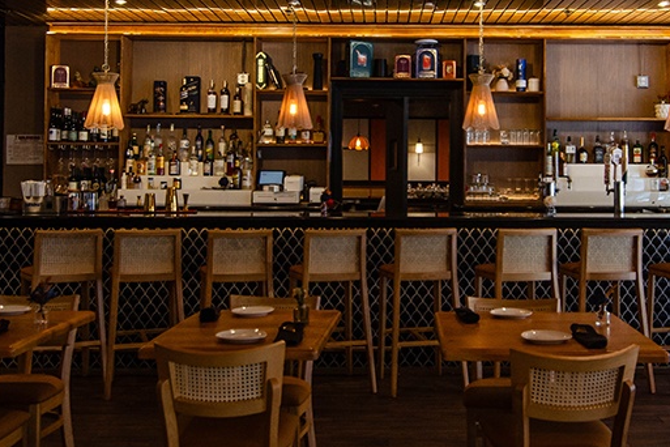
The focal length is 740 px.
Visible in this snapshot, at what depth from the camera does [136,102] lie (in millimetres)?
8561

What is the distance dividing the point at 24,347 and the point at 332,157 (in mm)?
5568

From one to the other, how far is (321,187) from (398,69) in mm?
1613

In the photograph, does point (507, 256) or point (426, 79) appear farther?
point (426, 79)

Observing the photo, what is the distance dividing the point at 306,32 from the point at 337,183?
5.82 ft

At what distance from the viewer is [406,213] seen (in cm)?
595

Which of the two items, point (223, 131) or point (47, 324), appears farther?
point (223, 131)

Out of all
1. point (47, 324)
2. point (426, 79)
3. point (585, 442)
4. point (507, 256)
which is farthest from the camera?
point (426, 79)

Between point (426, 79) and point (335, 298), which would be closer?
point (335, 298)

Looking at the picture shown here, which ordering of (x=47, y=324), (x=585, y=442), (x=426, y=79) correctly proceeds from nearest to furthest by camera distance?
(x=585, y=442) → (x=47, y=324) → (x=426, y=79)

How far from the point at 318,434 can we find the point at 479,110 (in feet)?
9.63

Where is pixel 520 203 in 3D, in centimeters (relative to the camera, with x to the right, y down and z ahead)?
(209, -23, 818)

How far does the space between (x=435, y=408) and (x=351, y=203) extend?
382 cm

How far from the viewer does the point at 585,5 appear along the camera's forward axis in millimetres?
7129

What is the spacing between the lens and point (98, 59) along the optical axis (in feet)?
28.5

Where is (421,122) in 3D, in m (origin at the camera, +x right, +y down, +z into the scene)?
(1.42, -1.66, 11.94)

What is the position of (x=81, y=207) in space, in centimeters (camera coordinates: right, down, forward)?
(-210, -15, 634)

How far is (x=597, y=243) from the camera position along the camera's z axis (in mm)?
5063

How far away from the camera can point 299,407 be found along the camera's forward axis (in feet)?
10.7

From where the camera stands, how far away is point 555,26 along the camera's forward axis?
8.18 metres

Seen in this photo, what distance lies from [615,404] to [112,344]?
367 centimetres

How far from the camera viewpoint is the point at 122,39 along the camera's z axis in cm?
841

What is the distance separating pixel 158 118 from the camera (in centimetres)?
854
